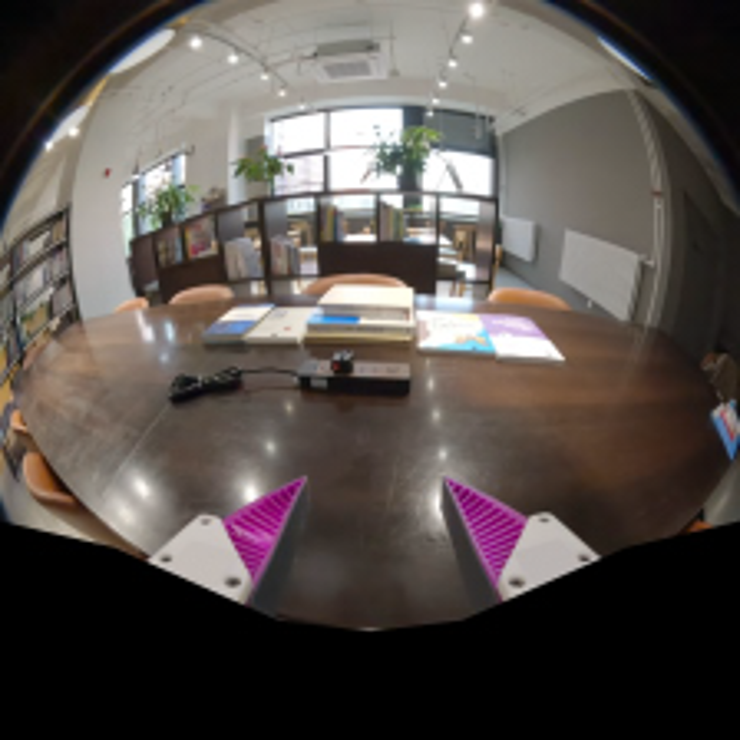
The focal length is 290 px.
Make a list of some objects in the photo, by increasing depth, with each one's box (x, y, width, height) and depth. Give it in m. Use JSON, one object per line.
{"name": "coiled black cable", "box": [168, 367, 129, 36], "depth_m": 0.523}
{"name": "black power strip", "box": [297, 360, 113, 36], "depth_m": 0.550}
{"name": "purple white booklet", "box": [479, 314, 86, 49], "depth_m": 0.715}
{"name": "stacked book", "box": [304, 284, 112, 60], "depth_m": 0.732}
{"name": "blue white booklet", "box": [202, 304, 72, 40], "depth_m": 0.779}
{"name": "orange chair", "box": [489, 287, 83, 24], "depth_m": 1.078}
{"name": "orange chair", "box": [301, 274, 105, 23], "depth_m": 1.123}
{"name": "orange chair", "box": [168, 284, 67, 20], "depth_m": 1.213}
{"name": "green potted plant", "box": [363, 126, 80, 62], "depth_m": 1.450}
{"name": "green potted plant", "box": [135, 185, 63, 43], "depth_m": 1.674}
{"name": "green potted plant", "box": [231, 145, 63, 47], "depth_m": 1.678}
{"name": "white radiator", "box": [502, 218, 33, 43], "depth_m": 4.411}

